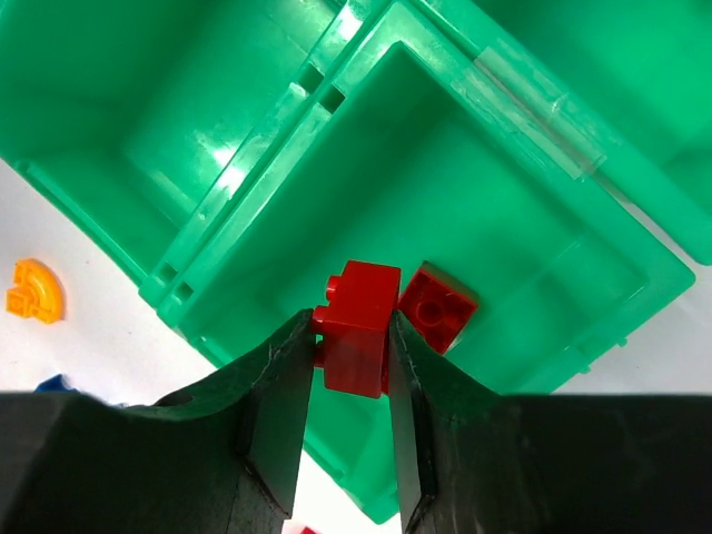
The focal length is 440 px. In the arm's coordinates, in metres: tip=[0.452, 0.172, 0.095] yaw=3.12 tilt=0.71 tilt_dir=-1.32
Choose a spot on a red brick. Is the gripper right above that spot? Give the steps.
Red brick: pixel (358, 328)
Going straight down, the gripper lands at: (349, 319)
Gap right in the image ≈ 0.008 m
Gap up in the image ≈ 0.003 m
Image right, in the arm's axes = (cos(yaw), sin(yaw)) = (cos(3.12), sin(3.12)) = (-1.000, 0.022)
Image up, in the arm's axes = (-sin(yaw), cos(yaw)) = (-0.022, -1.000)
Move = gap right * image right + gap up * image up = 0.008 * (-1.000, 0.022) + 0.003 * (-0.022, -1.000) = (-0.008, -0.003) m
New position = tip + move = (0.452, 0.172) + (-0.008, -0.003) = (0.444, 0.169) m
Length of the move = sqrt((-0.008)^2 + (-0.003)^2) = 0.009 m
Lined up (within 0.02 m)? 0.009 < 0.02, so yes
